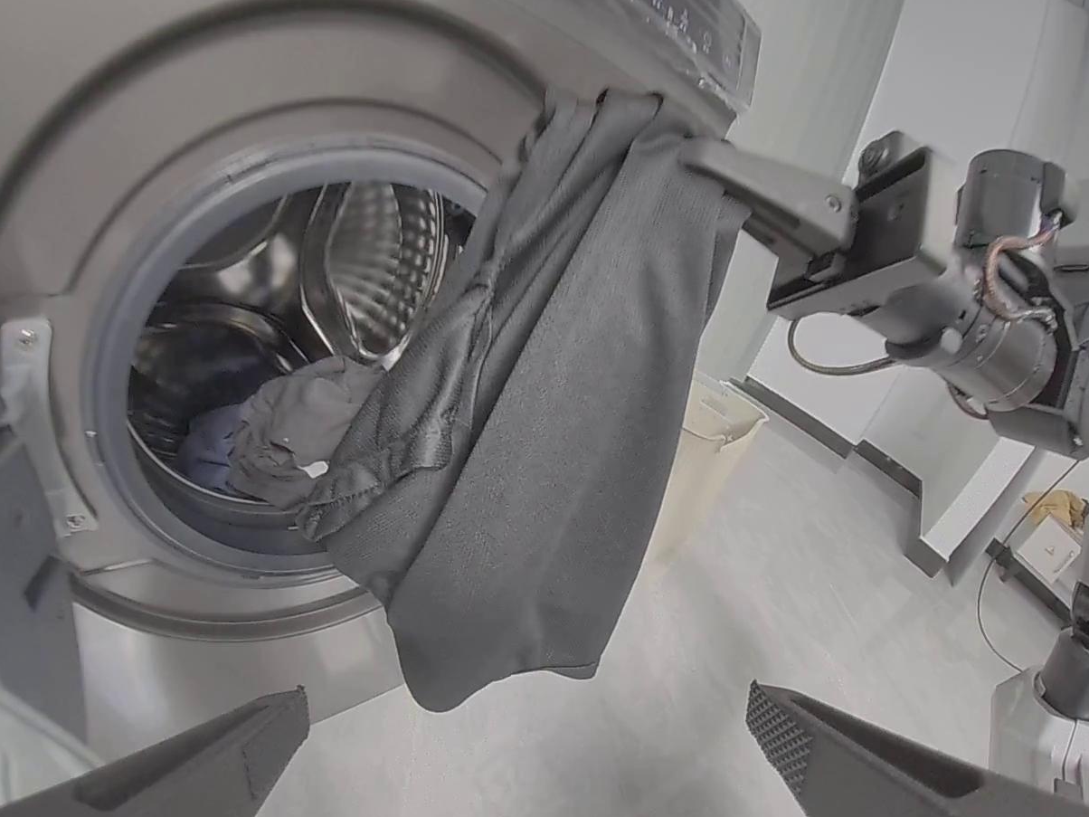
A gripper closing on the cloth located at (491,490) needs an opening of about 12 centimetres.
